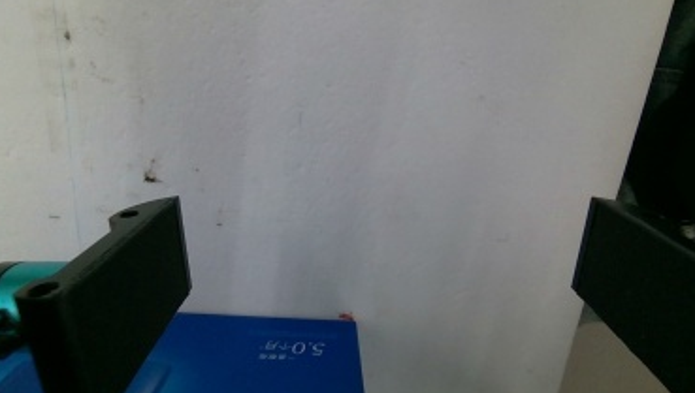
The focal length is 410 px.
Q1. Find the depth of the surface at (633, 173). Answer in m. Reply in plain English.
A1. The depth at the surface at (633, 173) is 0.344 metres.

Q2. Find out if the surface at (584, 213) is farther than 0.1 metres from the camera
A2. yes

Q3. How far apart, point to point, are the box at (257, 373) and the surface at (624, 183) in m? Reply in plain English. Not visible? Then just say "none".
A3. The box at (257, 373) and the surface at (624, 183) are 0.337 metres apart.

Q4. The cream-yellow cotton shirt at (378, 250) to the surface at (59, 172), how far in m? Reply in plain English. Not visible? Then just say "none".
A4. none

